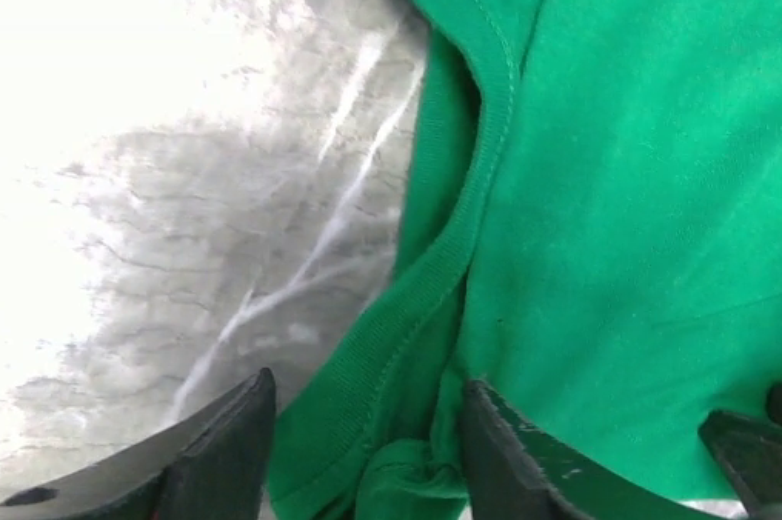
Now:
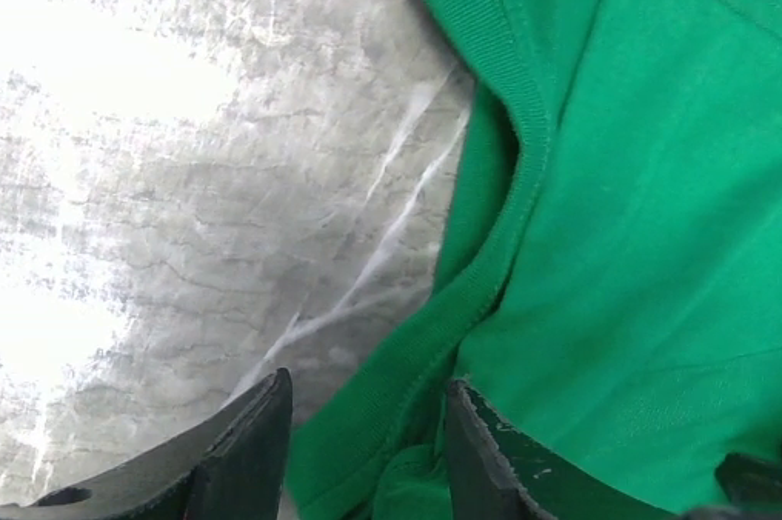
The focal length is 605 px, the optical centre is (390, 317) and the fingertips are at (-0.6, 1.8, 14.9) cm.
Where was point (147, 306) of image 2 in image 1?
[85, 291]
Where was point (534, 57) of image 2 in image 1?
out of view
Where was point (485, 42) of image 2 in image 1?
out of view
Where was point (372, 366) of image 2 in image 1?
[346, 349]
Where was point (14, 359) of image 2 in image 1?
out of view
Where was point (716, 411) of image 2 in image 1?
[698, 367]
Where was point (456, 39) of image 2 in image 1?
out of view
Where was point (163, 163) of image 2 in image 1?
[90, 134]
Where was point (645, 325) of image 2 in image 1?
[626, 283]
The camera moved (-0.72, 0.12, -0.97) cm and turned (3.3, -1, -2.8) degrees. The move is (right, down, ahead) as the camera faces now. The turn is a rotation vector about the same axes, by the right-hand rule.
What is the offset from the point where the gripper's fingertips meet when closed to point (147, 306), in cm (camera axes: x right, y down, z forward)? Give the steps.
In image 1: (85, 291)
Lens distortion: small
With the camera's turn undone = (85, 291) rotated by (-3.3, 1, 2.8) degrees = (99, 311)
Shift in x = 99 − 147 = -48 px
Pixels from centre = 99 − 390 = -291 px
Depth = (focal length × move right − pixels from centre × move ahead) ÷ shift = (605 × (-0.72) − (-291) × (-0.97)) ÷ (-48) = (-435.6 − 282.27) ÷ (-48) = -717.87 ÷ (-48) = 15.0 cm
Right of the camera = (x − centre x) × depth ÷ focal length = (147 − 390) × 15.0 ÷ 605 = -6.0 cm
Down from the camera = (y − centre y) × depth ÷ focal length = (306 − 317) × 15.0 ÷ 605 = -0.3 cm
From the fingertips = (right, down, depth) − fingertips = (-6.0, -0.3, 15.0) − (-0.6, 1.8, 14.9) = (-5.4, -2.1, 0.1) cm
If I closed now, would that point be between the fingertips? no
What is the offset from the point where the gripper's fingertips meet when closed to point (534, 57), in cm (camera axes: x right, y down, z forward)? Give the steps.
In image 1: out of view, so can't triangulate
Depth by eye ≈ 16.0 cm
Right of the camera = (x − centre x) × depth ÷ focal length = (534 − 390) × 16.0 ÷ 605 = 3.8 cm
Down from the camera = (y − centre y) × depth ÷ focal length = (57 − 317) × 16.0 ÷ 605 = -6.9 cm
From the fingertips = (right, down, depth) − fingertips = (3.8, -6.9, 16.0) − (-0.6, 1.8, 14.9) = (4.4, -8.7, 1.1) cm
If I closed now, would that point be between the fingertips? no
